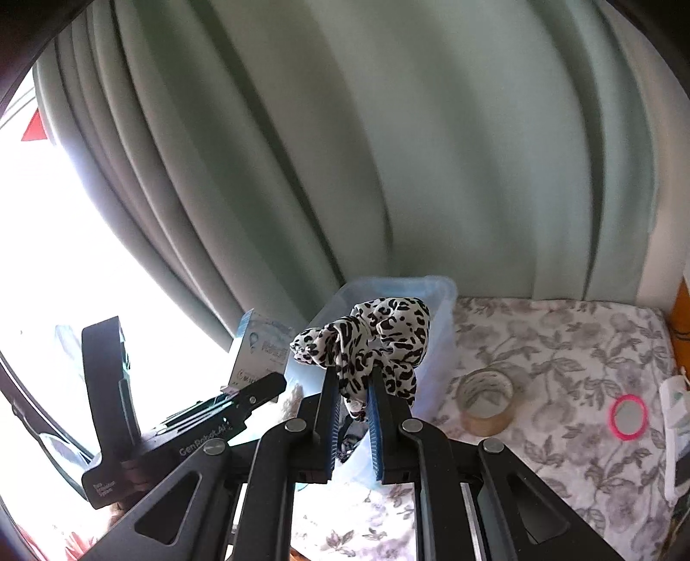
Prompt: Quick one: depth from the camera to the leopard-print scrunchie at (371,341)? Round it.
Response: ~5 inches.

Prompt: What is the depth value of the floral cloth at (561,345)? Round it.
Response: ~13 inches.

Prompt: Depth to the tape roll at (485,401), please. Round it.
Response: ~14 inches.

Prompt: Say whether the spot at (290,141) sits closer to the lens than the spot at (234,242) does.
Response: No.

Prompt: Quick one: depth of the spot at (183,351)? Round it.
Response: ~18 inches.

